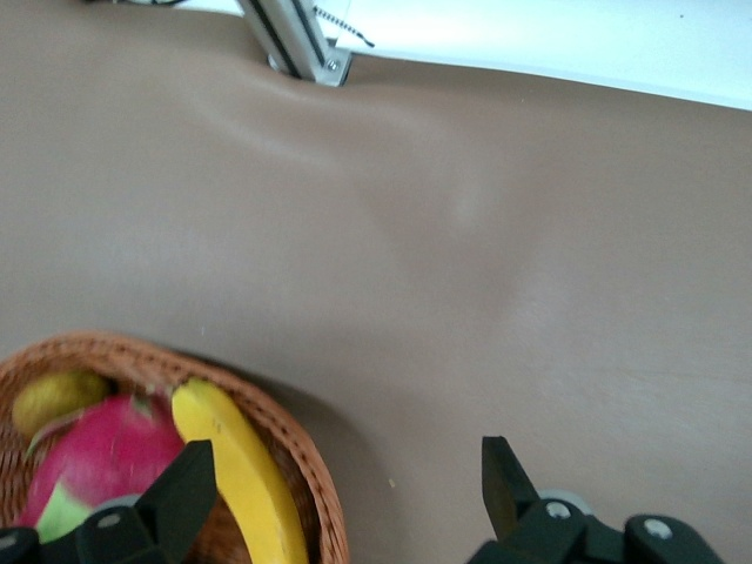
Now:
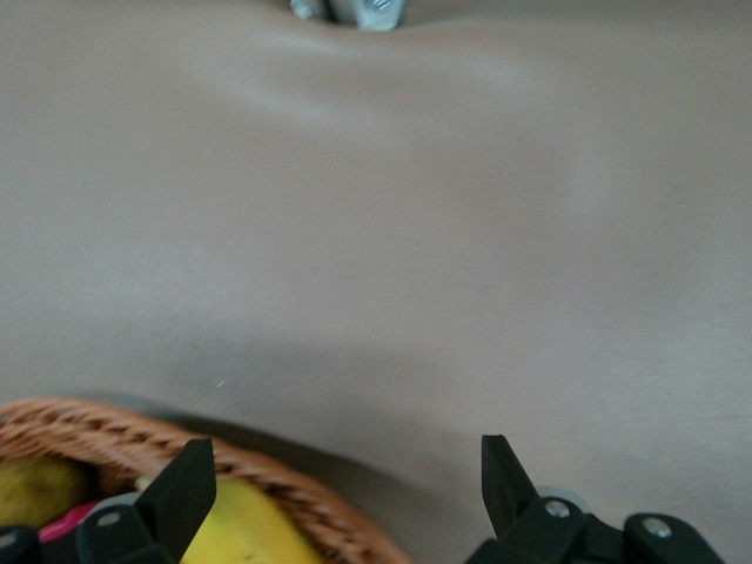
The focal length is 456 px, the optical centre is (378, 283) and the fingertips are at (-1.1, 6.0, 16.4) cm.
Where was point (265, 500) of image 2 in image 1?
[225, 395]
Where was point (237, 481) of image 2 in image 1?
[210, 385]
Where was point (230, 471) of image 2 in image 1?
[205, 379]
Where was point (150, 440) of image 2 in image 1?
[156, 360]
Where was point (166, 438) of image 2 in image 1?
[166, 360]
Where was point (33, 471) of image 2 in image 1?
[80, 378]
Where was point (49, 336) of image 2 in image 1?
[81, 291]
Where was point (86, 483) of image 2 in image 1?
[111, 390]
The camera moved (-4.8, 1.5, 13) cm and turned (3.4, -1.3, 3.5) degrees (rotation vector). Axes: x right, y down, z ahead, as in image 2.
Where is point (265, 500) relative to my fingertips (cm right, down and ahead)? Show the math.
Same point in image 1: (225, 395)
Lens distortion: small
Without the rotation = (225, 395) rotated by (-3.4, 1.3, -3.5) degrees = (242, 432)
Parallax in y = 432 - 500 = -68 px
Pixels from centre = 432 - 283 = 149 px
Depth = (focal length × move down - pixels from centre × move ahead) / parallax = (456 × 1.5 - 149 × 13) / (-68) = (684 - 1937) / (-68) = -1253 / (-68) = 18.4 cm
Right of the camera = (x - centre x) × depth / focal length = (265 - 378) × 18.4 / 456 = -4.6 cm
Down from the camera = (y - centre y) × depth / focal length = (500 - 283) × 18.4 / 456 = 8.8 cm
Offset = (right, down, depth) - fingertips = (-4.6, 8.8, 18.4) - (-1.1, 6.0, 16.4) = (-3.5, 2.8, 2.0) cm
Is that point where the fingertips would close? no
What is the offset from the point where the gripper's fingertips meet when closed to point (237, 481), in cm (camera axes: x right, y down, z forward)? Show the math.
Same point in image 1: (210, 385)
Lens distortion: small
Without the rotation = (210, 385) rotated by (-3.4, 1.3, -3.5) degrees = (226, 423)
Parallax in y = 423 - 481 = -58 px
Pixels from centre = 423 - 283 = 140 px
Depth = (focal length × move down - pixels from centre × move ahead) / parallax = (456 × 1.5 - 140 × 13) / (-58) = (684 - 1820) / (-58) = -1136 / (-58) = 19.6 cm
Right of the camera = (x - centre x) × depth / focal length = (237 - 378) × 19.6 / 456 = -6.1 cm
Down from the camera = (y - centre y) × depth / focal length = (481 - 283) × 19.6 / 456 = 8.5 cm
Offset = (right, down, depth) - fingertips = (-6.1, 8.5, 19.6) - (-1.1, 6.0, 16.4) = (-5.0, 2.5, 3.2) cm
Is that point where the fingertips would close? no
